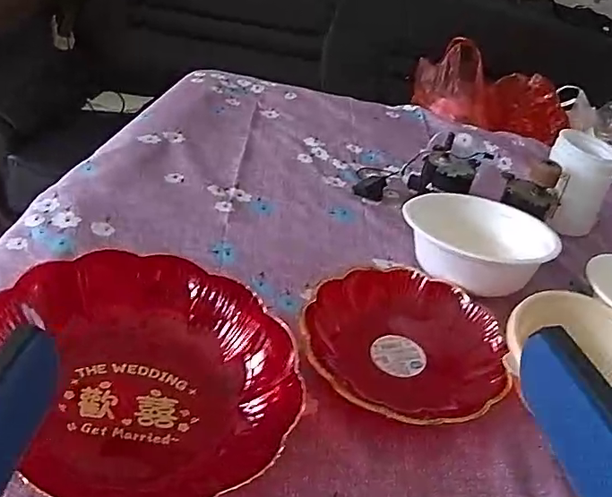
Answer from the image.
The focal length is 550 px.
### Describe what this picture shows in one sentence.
Two shiny scalloped plates, some bowls, a white container and plastic bags sit on a table covered with a flowered cloth, with a dark sofa behind it.

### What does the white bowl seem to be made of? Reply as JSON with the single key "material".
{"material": "plastic"}

### Quick check: how far is the small red plate at pixel x=404, y=345 from the white jar at pixel x=583, y=184? Report lengths in centimeters.
Somewhere around 31.6 centimetres.

### How far apart, point to point, are the red bag at pixel x=480, y=94 and the surface at x=299, y=15? Report lengths in centimeters.
It's about 61.1 centimetres.

### how far is it the dark sofa at pixel x=292, y=22 to the big red plate at pixel x=131, y=381
Report lengths in centimeters.
Looks like 141.1 centimetres.

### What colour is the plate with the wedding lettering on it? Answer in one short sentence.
The plate is red.

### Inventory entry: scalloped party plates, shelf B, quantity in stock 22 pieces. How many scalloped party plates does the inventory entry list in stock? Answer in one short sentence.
The entry lists 22 pieces in stock.

